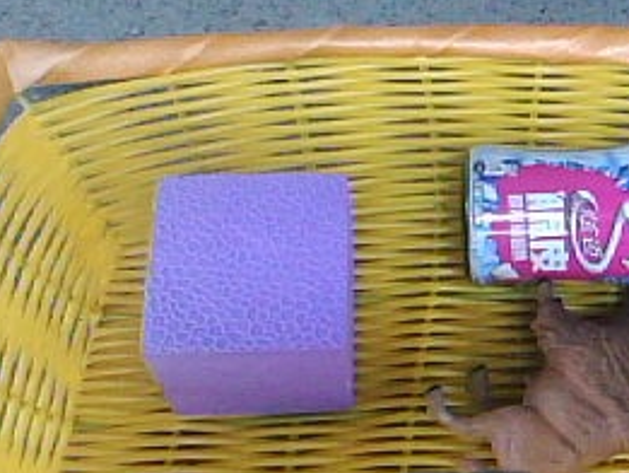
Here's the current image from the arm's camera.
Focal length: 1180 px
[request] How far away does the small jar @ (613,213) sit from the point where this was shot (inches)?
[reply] 15.2 in
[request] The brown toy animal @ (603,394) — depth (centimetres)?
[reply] 37.0 cm
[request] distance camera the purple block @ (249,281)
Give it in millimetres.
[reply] 358 mm
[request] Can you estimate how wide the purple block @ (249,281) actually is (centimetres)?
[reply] 6.1 cm
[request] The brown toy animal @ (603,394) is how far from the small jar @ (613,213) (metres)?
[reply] 0.060 m
